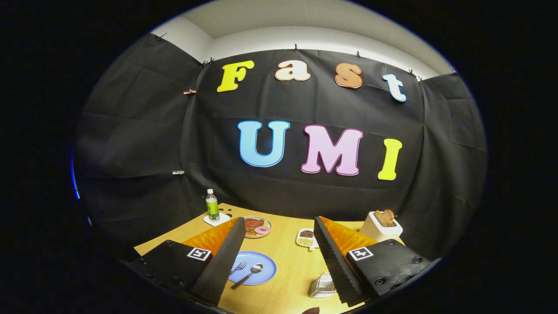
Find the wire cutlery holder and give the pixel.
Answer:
[321,285]

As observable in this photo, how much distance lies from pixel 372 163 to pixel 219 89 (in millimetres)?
1222

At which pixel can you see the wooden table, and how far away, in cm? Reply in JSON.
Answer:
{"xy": [287, 257], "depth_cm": 45.3}

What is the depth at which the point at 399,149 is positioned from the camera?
73.1 cm

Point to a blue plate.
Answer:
(268,271)

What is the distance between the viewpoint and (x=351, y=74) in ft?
2.414

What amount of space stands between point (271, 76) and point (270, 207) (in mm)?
1012

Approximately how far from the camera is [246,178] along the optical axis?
90.5 centimetres

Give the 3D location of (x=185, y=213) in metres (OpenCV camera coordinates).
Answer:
(-0.806, 0.483, 0.918)

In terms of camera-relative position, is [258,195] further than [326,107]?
Yes

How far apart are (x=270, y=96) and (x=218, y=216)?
887 millimetres

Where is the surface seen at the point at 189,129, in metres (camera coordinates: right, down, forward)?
(-0.725, -0.299, 0.917)

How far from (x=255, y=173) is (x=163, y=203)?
30.28 inches

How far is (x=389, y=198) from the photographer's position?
774mm

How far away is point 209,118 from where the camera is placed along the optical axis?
35.35 inches

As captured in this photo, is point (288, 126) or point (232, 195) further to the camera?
point (232, 195)

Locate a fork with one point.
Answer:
(238, 267)

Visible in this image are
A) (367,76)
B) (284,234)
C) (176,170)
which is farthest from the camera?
(176,170)

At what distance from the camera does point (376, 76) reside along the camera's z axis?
691 mm

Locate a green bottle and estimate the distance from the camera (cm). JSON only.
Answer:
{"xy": [212, 206], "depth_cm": 65.2}

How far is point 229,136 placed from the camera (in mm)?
887

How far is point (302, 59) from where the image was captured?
0.769 meters
